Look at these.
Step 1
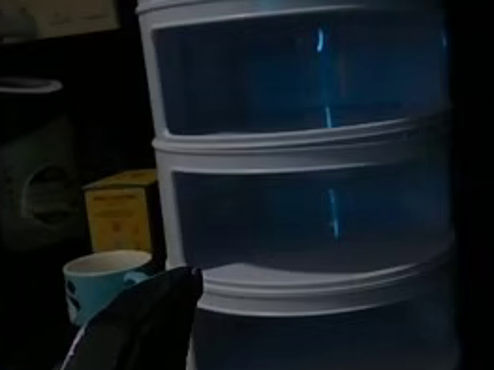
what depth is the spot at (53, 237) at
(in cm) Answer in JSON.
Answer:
{"answer_cm": 92.6}
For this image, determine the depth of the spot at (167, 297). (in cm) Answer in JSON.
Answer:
{"answer_cm": 9.6}
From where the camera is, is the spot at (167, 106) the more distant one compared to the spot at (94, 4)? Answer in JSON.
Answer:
{"answer": false}
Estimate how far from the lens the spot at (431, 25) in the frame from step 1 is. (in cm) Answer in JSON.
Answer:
{"answer_cm": 58.7}
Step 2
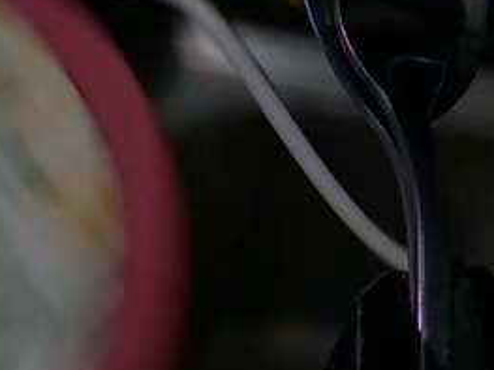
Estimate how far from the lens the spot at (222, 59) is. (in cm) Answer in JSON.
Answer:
{"answer_cm": 37.8}
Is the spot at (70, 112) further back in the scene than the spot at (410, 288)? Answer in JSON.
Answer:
{"answer": true}
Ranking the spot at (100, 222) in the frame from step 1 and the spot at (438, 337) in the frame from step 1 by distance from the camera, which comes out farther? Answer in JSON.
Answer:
{"answer": "spot at (100, 222) in the frame from step 1"}
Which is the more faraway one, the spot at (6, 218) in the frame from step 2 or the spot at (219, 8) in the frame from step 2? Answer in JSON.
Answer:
{"answer": "spot at (219, 8) in the frame from step 2"}
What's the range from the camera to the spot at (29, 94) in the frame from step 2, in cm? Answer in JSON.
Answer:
{"answer_cm": 16.9}
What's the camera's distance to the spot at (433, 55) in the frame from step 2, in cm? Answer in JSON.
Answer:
{"answer_cm": 12.7}
